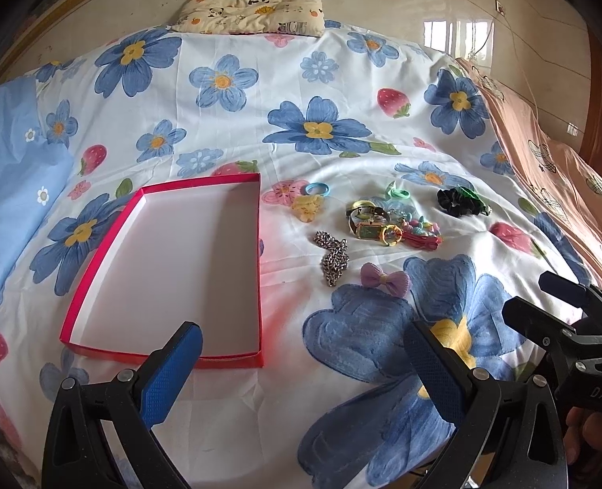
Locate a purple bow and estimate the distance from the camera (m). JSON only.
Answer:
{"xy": [385, 279], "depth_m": 0.230}

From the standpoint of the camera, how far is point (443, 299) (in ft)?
0.691

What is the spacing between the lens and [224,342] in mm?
182

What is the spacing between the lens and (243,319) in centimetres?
19.8

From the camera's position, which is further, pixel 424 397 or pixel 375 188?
pixel 375 188

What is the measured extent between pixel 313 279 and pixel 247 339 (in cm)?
8.8

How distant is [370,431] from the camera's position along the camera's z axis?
0.127 meters

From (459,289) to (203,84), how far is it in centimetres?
67.5

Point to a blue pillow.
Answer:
[19,179]

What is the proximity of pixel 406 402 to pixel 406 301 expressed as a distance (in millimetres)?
101

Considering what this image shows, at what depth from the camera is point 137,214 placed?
1.048 ft

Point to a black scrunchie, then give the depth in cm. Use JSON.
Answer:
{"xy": [456, 202], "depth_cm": 35.0}

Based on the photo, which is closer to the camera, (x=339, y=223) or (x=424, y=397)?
(x=424, y=397)

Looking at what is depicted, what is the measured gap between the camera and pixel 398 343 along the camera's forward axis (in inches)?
7.28

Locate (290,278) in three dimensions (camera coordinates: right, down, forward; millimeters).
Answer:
(-10, 33, 238)

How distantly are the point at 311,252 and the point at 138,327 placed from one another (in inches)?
7.72

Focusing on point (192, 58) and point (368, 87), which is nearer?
point (192, 58)

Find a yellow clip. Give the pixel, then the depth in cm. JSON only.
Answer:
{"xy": [307, 207], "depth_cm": 33.2}

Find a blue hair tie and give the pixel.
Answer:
(318, 189)

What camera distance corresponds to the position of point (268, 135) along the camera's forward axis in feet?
1.896

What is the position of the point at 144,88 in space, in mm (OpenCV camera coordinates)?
(-413, -415, 460)

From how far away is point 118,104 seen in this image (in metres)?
0.454

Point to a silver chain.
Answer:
(334, 254)
